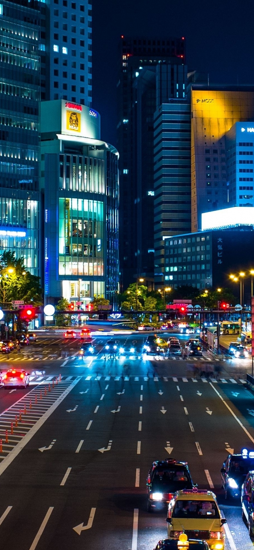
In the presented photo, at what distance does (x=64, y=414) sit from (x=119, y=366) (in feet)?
108

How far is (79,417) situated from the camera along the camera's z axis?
150 feet

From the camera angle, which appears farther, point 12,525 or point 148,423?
point 148,423

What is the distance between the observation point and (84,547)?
2131cm

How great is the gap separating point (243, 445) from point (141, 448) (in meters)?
5.14

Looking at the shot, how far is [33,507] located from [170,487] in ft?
15.0

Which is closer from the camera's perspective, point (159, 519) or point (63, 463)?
point (159, 519)

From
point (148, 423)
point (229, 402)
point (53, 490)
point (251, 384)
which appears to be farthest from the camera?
point (251, 384)

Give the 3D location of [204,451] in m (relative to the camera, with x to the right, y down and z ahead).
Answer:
(3.55, 8.14, 35.78)

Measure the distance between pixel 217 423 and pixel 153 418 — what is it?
4.02 meters

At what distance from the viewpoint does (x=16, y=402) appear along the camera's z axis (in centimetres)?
5266

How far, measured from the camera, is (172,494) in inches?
978

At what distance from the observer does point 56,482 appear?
2929 cm

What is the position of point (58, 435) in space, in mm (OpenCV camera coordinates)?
(-3496, 8200, 39513)

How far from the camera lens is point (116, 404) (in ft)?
169

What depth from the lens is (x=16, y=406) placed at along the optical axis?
167ft

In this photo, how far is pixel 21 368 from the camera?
76.2 m

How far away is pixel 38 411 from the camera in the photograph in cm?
4836

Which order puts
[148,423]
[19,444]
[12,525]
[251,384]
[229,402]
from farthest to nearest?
[251,384] > [229,402] > [148,423] > [19,444] > [12,525]

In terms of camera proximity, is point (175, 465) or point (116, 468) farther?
point (116, 468)

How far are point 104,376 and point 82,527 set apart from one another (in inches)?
1803

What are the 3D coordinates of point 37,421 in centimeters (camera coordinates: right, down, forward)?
(-509, 837, 4424)

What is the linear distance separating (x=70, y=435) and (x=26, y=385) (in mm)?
22708
